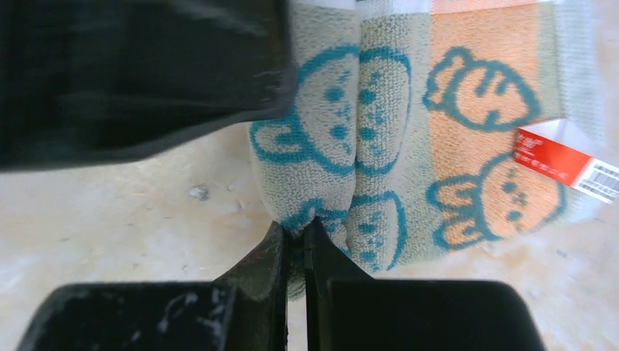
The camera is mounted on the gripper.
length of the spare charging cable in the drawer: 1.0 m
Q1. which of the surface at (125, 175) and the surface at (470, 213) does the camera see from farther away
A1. the surface at (470, 213)

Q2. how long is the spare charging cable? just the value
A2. 1.0 m

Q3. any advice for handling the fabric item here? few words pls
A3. Grip gently, avoid snagging the loops

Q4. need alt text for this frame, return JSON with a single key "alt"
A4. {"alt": "Black gripper holding a bunched towel with teal cartoon animals on a pale surface"}

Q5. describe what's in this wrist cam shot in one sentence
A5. A black gripper is at a partly bunched or rolled cloth with teal animal drawings, white and orange areas and a red-and-white barcode tag, on a pale speckled surface.

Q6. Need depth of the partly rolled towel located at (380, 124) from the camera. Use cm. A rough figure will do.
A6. 13 centimeters

